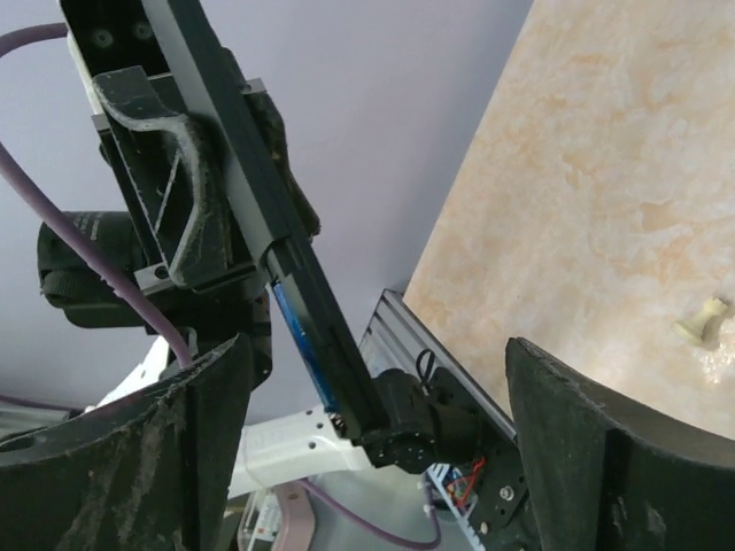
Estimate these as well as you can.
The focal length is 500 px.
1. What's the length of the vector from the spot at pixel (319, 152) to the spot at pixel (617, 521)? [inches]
25.8 inches
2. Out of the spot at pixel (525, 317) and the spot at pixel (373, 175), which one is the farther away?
The spot at pixel (373, 175)
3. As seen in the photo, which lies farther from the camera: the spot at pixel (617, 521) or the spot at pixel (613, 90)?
The spot at pixel (613, 90)
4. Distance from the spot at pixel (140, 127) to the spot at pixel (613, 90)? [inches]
18.7 inches
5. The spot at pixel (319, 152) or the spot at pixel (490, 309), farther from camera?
The spot at pixel (319, 152)
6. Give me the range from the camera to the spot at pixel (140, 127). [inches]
7.1 inches
